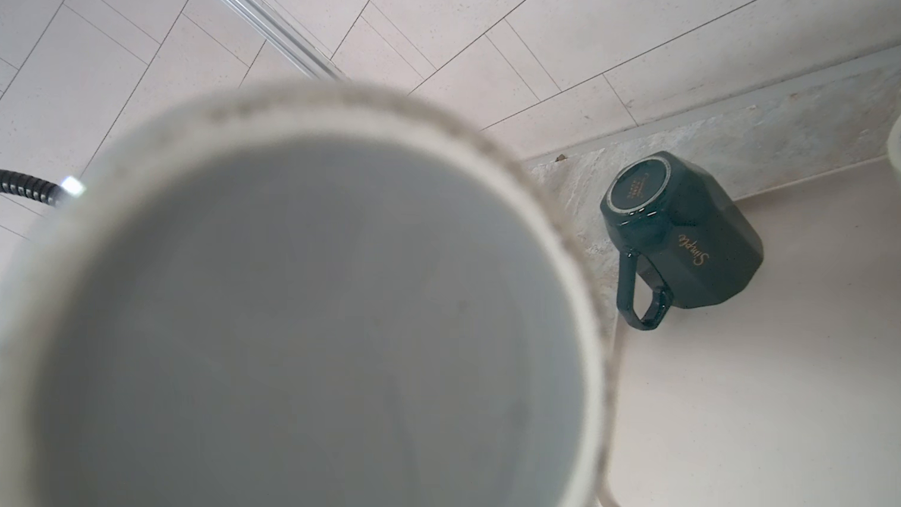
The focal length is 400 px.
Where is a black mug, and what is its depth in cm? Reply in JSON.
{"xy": [680, 232], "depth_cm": 30.1}
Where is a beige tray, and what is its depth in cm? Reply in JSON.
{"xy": [779, 465], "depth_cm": 26.4}
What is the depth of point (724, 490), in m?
0.281
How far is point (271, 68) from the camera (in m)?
0.744
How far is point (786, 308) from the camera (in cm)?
30.1
